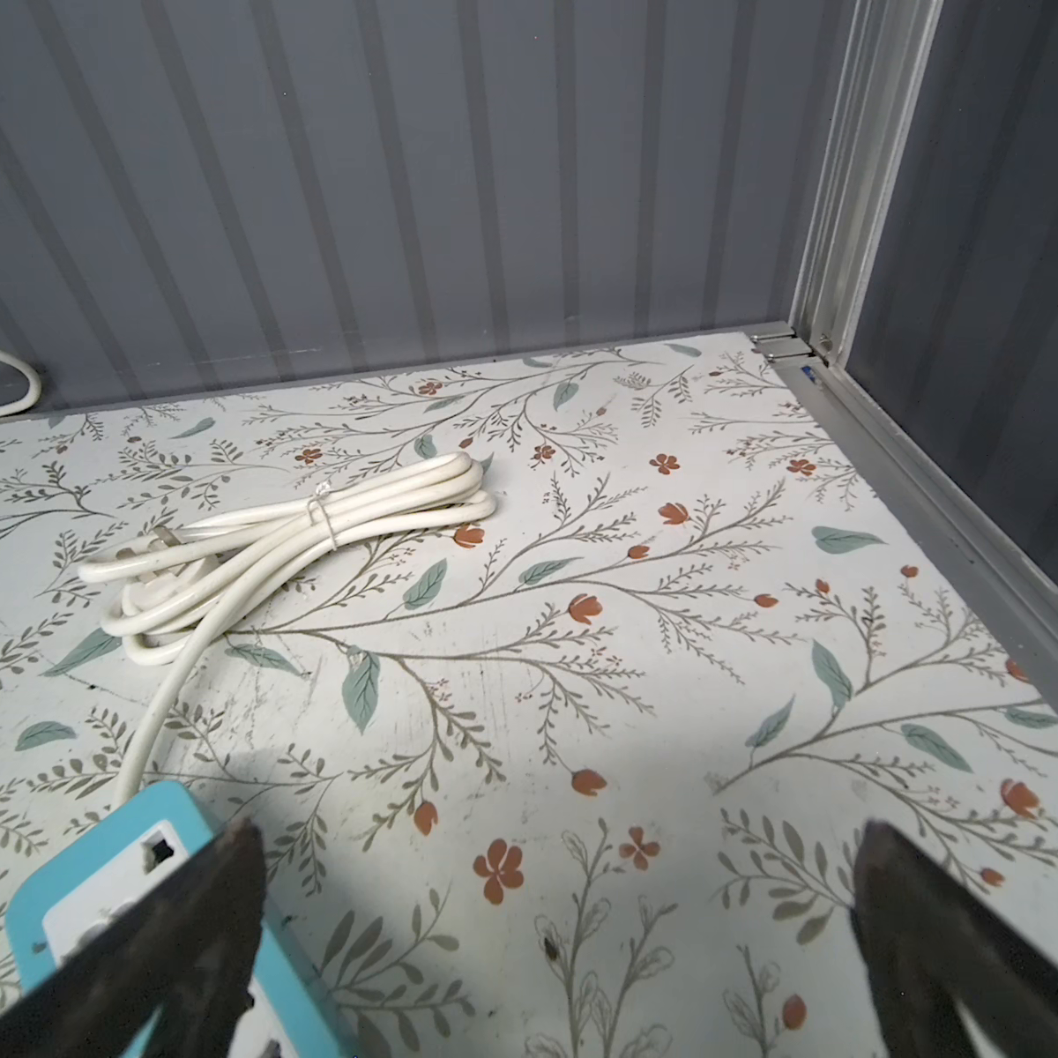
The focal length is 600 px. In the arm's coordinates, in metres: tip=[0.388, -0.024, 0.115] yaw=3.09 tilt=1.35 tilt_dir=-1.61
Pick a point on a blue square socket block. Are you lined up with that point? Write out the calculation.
Blue square socket block: at (283, 972)
Where the gripper would land, going straight down: (566, 1035)
Error right in the picture ≈ -0.072 m
Error up in the picture ≈ 0.008 m
Picture right, in the arm's axes = (cos(yaw), sin(yaw)) = (cos(3.09), sin(3.09)) = (-0.999, 0.052)
Picture up, in the arm's axes = (-sin(yaw), cos(yaw)) = (-0.052, -0.999)
Move = error right × picture right + error up × picture up = -0.072 × (-0.999, 0.052) + 0.008 × (-0.052, -0.999) = (0.072, -0.012) m
Goal = tip + move = (0.388, -0.024) + (0.072, -0.012) = (0.460, -0.036) m
Length of the move = √(0.072² + (-0.012)²) = 0.073 m
Lined up (within 0.02 m)? 0.073 ≥ 0.02, so no
